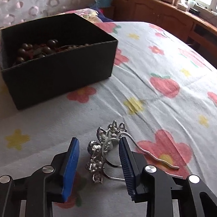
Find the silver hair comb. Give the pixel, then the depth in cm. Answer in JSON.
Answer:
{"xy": [104, 152], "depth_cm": 12.3}

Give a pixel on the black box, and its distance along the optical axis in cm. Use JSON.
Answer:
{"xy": [56, 61], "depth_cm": 12.8}

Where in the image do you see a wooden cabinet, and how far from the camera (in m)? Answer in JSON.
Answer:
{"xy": [171, 11], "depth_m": 1.054}

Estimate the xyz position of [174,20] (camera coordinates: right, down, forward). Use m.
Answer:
(0.620, -0.807, 1.087)

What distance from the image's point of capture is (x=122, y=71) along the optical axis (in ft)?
0.690

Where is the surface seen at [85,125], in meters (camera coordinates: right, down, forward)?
(-0.024, 0.017, 0.147)

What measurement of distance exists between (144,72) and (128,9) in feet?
5.463

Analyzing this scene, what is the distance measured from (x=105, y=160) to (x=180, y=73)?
8.08 inches

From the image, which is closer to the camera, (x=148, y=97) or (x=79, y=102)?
(x=79, y=102)

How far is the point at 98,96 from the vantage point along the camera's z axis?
0.571 feet

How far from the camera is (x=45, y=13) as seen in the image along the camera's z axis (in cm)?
154.7

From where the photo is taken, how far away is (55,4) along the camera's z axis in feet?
4.970

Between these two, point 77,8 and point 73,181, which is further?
point 77,8

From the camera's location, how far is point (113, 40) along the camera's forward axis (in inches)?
6.20

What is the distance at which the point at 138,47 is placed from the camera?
0.270 m

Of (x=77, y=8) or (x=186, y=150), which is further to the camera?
(x=77, y=8)

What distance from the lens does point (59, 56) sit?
0.412ft

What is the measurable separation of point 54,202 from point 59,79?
119 mm

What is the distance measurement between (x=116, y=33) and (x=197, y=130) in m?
0.259

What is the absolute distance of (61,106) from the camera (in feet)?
0.514
